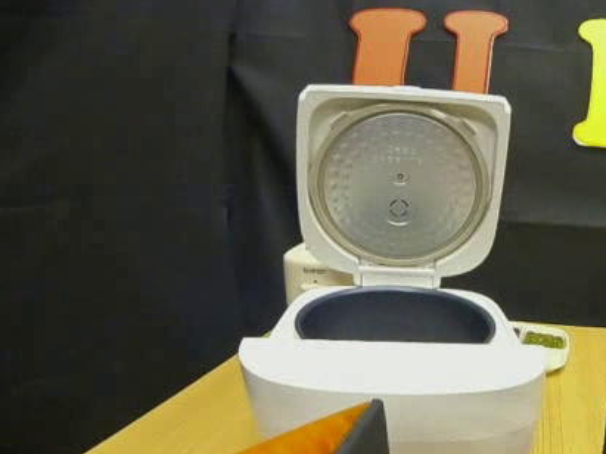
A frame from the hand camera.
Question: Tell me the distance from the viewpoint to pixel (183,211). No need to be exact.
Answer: Pixel (183,211) is at a depth of 965 millimetres.

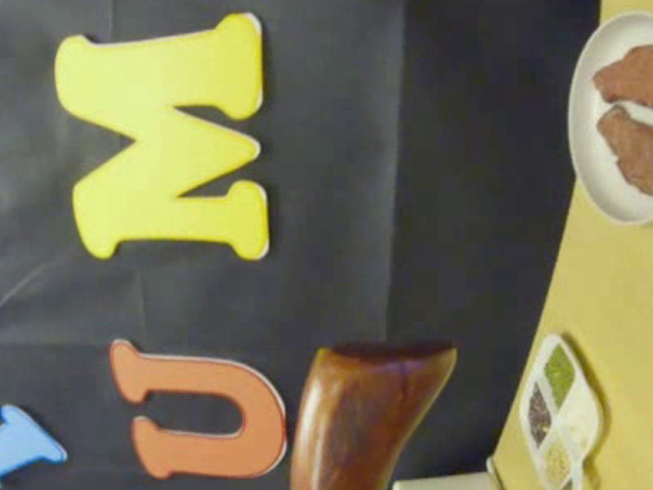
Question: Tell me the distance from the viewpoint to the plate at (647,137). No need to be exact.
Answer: The plate at (647,137) is at a depth of 402 millimetres.

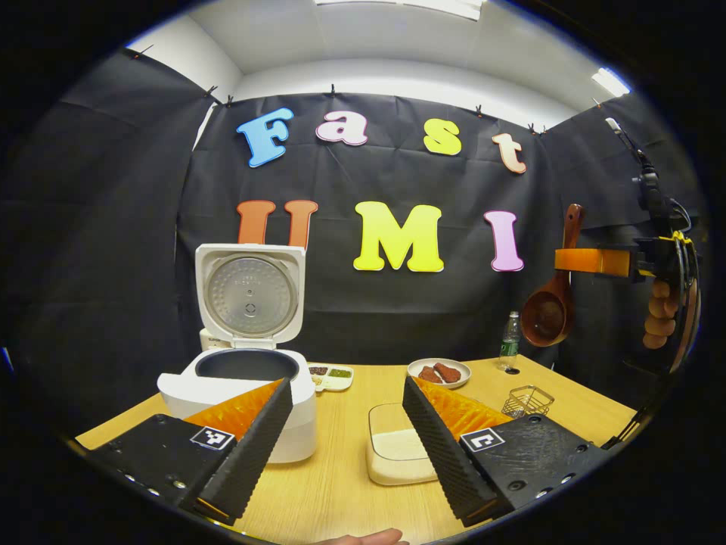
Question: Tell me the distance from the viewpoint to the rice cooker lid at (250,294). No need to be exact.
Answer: The rice cooker lid at (250,294) is at a depth of 459 millimetres.

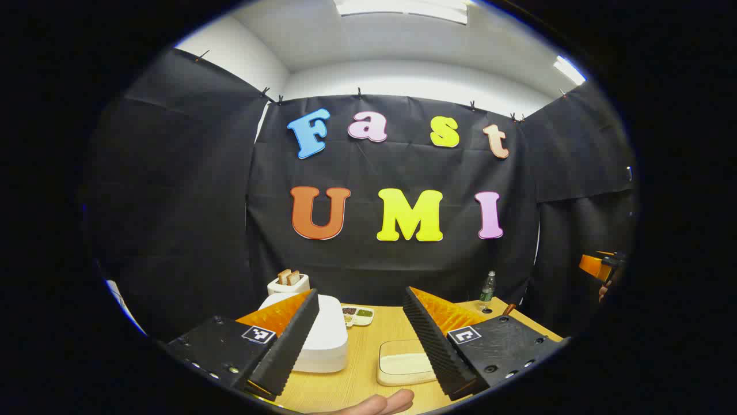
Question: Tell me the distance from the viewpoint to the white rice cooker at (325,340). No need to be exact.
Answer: The white rice cooker at (325,340) is at a depth of 282 millimetres.

